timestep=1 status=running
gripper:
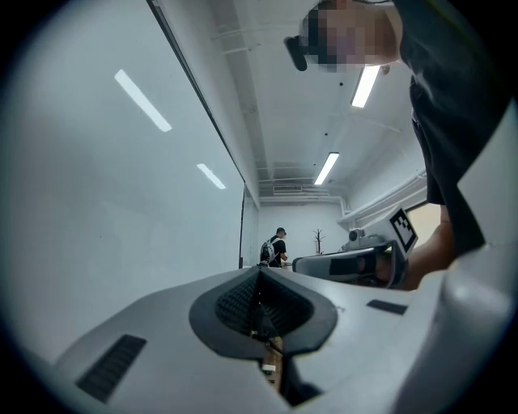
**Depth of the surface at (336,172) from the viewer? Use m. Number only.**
3.36

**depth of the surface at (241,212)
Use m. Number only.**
0.88

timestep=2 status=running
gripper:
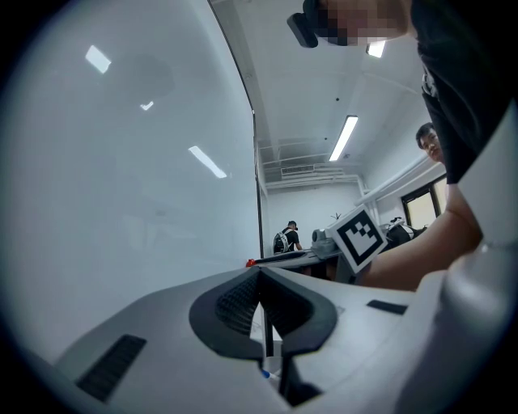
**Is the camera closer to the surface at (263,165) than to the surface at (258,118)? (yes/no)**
no

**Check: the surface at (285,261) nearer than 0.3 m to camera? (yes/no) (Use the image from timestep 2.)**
yes

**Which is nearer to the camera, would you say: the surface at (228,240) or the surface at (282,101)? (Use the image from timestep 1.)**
surface at (228,240)

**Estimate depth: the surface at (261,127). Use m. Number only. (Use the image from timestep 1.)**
2.19

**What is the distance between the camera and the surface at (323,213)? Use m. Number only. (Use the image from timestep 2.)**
3.41

